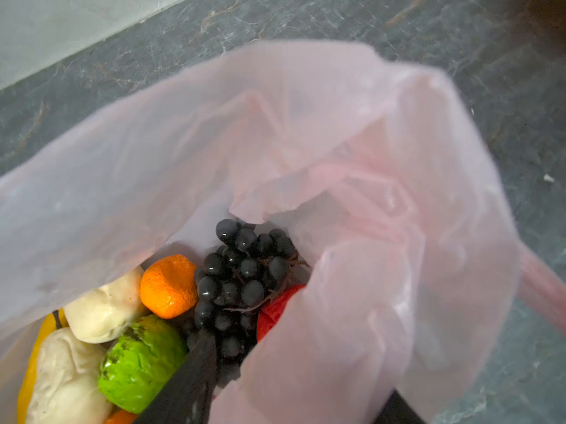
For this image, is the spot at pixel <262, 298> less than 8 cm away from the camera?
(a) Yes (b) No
b
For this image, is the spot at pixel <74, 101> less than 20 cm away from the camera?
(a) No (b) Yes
a
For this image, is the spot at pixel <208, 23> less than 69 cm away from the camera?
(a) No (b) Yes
b
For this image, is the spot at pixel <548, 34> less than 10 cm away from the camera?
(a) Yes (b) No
b
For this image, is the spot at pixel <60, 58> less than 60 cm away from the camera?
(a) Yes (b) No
a
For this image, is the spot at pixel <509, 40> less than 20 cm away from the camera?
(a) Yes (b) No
b
